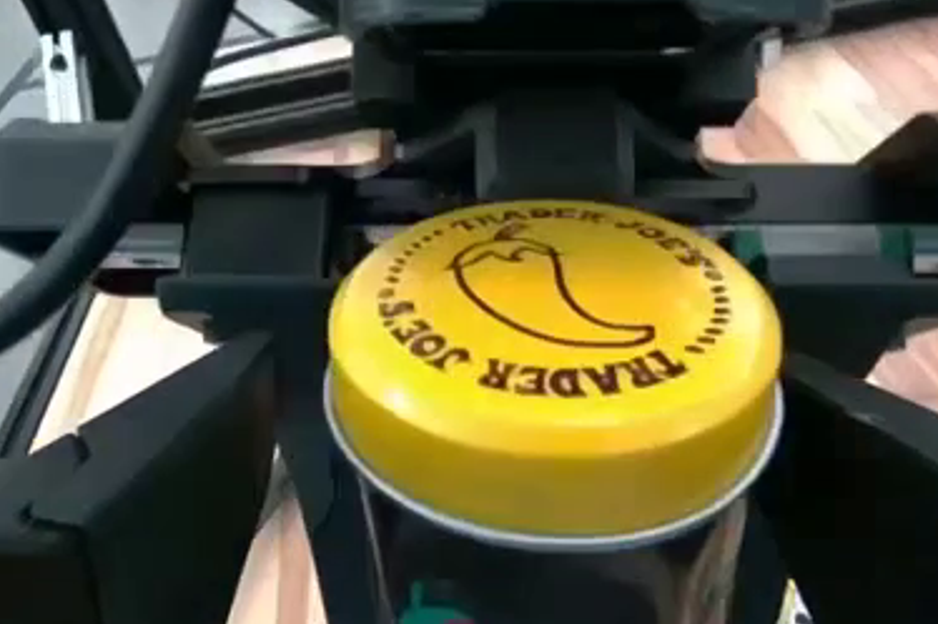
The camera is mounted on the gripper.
From the wrist camera view, how far is the jar seen at column 550, row 404 from the fingertips? Measure in millimeters. A rough figure will do.
36

